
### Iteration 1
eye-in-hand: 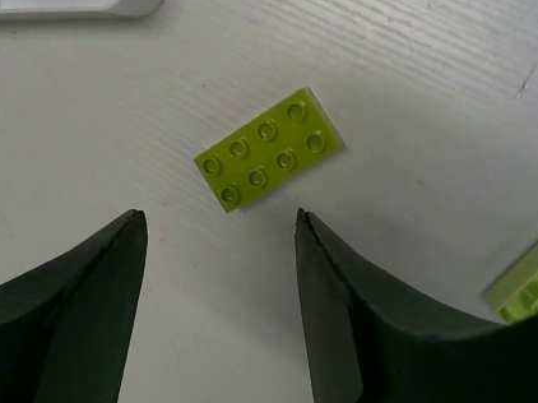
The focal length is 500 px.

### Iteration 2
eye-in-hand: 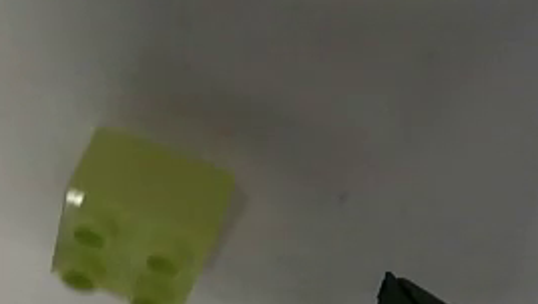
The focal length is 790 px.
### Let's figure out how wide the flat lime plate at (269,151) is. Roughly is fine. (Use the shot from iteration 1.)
0.03 m

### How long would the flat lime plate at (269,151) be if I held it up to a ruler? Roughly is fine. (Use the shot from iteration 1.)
0.06 m

